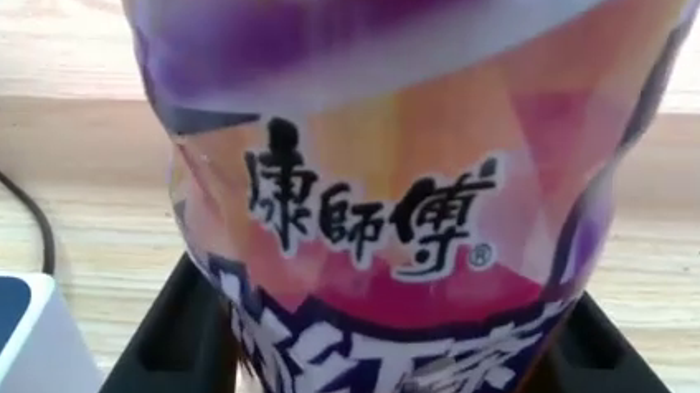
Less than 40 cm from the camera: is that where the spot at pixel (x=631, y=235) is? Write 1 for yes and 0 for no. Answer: 1
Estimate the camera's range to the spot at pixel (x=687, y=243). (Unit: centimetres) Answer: 27.6
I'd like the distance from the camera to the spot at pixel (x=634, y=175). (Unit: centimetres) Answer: 32.7
